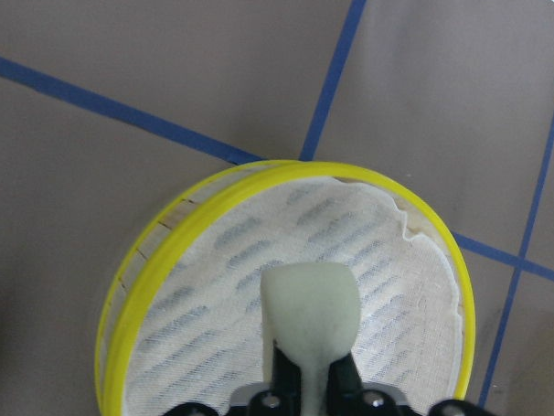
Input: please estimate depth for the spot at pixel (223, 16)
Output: Depth: 0.252 metres.
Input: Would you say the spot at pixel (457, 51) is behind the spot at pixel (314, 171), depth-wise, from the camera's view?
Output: Yes.
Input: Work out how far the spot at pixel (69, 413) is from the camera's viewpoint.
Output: Roughly 0.229 metres.
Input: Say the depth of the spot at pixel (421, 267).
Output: About 0.279 metres from the camera.
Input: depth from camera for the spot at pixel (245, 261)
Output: 0.241 metres, roughly.
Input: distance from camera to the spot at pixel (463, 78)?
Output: It's 0.340 metres away.
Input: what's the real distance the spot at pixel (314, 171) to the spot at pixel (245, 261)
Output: Estimated: 0.065 metres.
